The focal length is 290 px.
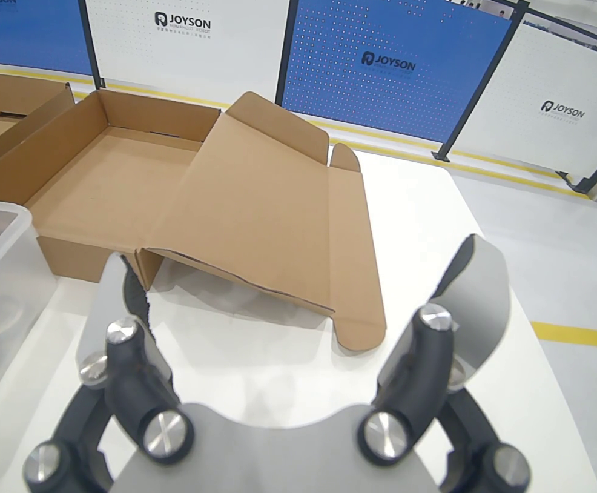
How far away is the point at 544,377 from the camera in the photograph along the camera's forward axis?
33.0 cm

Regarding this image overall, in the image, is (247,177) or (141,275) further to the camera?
(247,177)

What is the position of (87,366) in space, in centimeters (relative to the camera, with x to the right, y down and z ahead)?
(-5.8, 3.3, 7.5)

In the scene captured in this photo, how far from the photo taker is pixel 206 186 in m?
0.340

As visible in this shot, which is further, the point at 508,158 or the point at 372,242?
the point at 508,158

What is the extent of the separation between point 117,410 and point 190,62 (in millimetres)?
2664

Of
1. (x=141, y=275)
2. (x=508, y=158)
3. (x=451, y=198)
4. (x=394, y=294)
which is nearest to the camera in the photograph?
(x=141, y=275)

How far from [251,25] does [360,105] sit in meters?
1.012

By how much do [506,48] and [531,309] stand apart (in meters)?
1.786

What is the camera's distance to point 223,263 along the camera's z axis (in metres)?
0.278

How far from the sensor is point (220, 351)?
277mm

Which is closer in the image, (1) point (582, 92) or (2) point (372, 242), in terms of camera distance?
(2) point (372, 242)

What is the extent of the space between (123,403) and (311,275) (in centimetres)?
27.6

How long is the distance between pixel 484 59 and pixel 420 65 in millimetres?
445

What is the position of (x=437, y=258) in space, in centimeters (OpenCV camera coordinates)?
(20.0, 1.7, 42.7)

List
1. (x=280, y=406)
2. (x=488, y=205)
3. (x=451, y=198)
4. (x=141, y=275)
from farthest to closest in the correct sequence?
(x=488, y=205) → (x=451, y=198) → (x=141, y=275) → (x=280, y=406)

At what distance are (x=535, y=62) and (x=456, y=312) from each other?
2880mm

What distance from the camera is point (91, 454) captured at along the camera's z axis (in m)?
0.068

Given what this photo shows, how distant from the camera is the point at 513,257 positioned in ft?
5.812

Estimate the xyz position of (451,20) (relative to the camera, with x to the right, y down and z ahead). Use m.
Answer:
(1.038, -1.519, 1.886)

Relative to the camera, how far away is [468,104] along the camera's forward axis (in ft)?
7.499

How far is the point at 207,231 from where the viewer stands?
0.296 metres

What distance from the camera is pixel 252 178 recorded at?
39.3cm
